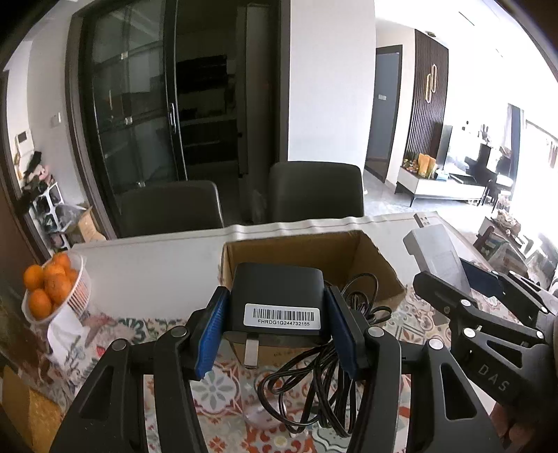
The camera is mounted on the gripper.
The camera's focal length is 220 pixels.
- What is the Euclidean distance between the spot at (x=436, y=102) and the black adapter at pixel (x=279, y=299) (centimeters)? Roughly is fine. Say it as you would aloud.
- Three hundred nineteen centimetres
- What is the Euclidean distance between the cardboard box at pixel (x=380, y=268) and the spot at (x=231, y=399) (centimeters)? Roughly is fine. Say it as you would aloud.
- Thirty-one centimetres
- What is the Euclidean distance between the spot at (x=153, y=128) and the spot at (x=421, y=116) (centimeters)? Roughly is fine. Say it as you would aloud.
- Two hundred eighty-seven centimetres
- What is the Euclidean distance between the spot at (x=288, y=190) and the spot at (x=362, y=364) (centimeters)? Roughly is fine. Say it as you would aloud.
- Seventy-four centimetres
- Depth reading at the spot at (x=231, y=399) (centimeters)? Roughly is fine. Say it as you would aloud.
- Twenty-six centimetres
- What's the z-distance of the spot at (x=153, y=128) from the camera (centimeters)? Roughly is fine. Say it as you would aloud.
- One hundred thirteen centimetres
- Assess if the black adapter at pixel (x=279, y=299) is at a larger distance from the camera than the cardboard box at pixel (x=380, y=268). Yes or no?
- No
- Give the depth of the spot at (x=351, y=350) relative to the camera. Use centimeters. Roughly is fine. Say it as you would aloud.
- Seven centimetres
